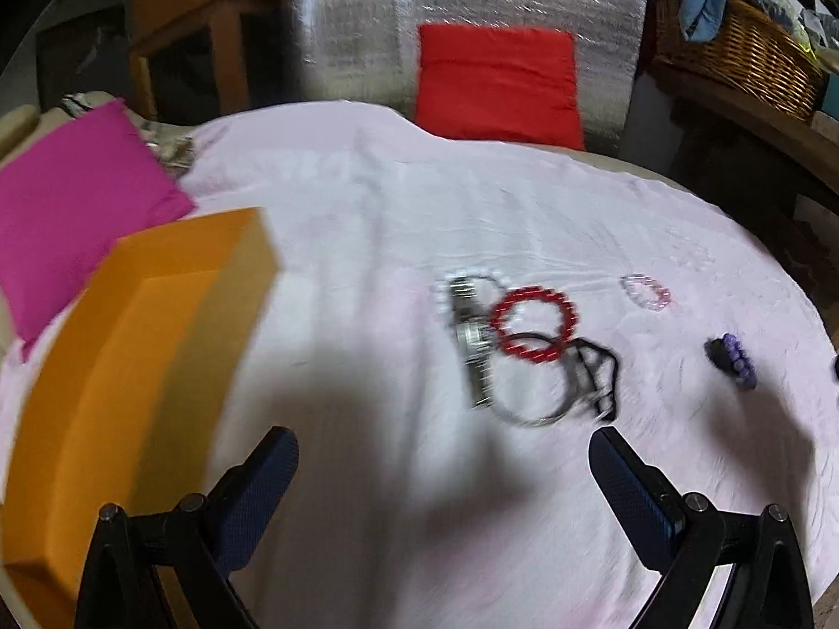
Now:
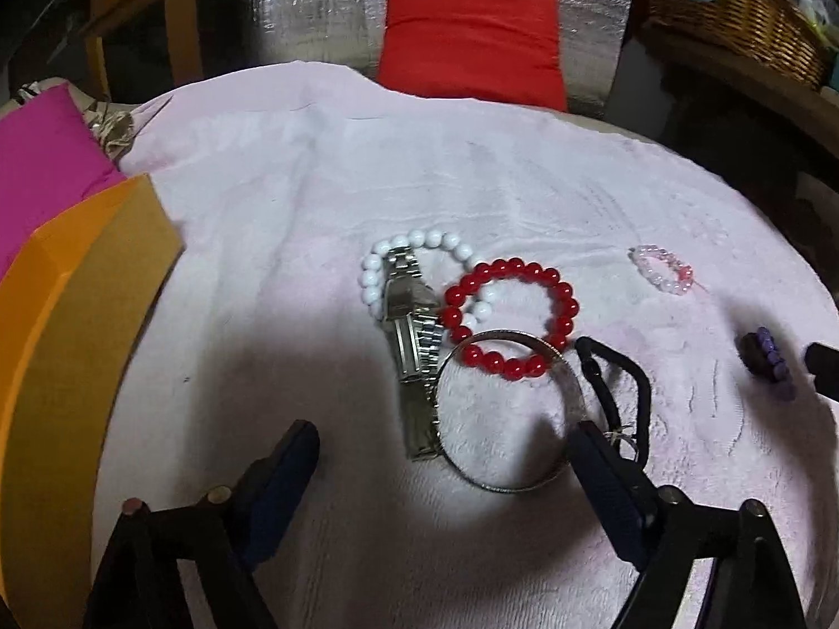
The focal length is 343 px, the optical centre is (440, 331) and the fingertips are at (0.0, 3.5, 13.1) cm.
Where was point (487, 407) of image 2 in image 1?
[519, 377]
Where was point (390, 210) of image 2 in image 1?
[448, 248]
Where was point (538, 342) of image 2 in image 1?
[551, 340]
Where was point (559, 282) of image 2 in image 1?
[567, 302]
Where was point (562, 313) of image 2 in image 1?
[568, 322]
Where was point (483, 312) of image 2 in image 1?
[516, 321]
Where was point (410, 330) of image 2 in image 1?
[469, 331]
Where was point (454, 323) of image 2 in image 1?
[497, 327]
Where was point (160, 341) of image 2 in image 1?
[274, 337]
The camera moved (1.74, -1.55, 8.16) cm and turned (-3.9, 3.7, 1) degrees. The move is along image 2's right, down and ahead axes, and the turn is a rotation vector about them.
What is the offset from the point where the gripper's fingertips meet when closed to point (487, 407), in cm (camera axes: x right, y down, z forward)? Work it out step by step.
Same point in image 1: (519, 377)
Lens distortion: small
Without the rotation = (519, 377) rotated by (3.9, -3.7, -1) degrees = (496, 352)
Disparity in y = 352 - 407 = -55 px
Pixels from centre = 352 - 331 = 21 px
Depth = (focal length * move down - pixels from centre * move ahead) / disparity = (343 * (-1.55) - 21 * 8.16) / (-55) = (-531.65 - 171.36) / (-55) = -703.01 / (-55) = 12.8 cm
Right of the camera = (x - centre x) * depth / focal length = (487 - 440) * 12.8 / 343 = 1.8 cm
Down from the camera = (y - centre y) * depth / focal length = (407 - 331) * 12.8 / 343 = 2.8 cm
Offset = (right, down, depth) - fingertips = (1.8, 2.8, 12.8) - (0.0, 3.5, 13.1) = (1.8, -0.7, -0.3) cm
Between the fingers? yes
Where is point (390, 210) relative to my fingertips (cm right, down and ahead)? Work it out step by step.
Same point in image 1: (448, 248)
Lens distortion: small
Without the rotation = (448, 248) rotated by (3.9, -3.7, -1) degrees = (424, 223)
Disparity in x = 424 - 390 = 34 px
Pixels from centre = 424 - 440 = -16 px
Depth = (focal length * move right - pixels from centre * move ahead) / disparity = (343 * 1.74 - (-16) * 8.16) / 34 = (596.82 - (-130.56)) / 34 = 727.38 / 34 = 21.4 cm
Right of the camera ~ -3.3 cm
Down from the camera ~ -8.0 cm
Offset = (right, down, depth) - fingertips = (-3.3, -8.0, 21.4) - (0.0, 3.5, 13.1) = (-3.3, -11.5, 8.3) cm
Between the fingers? no
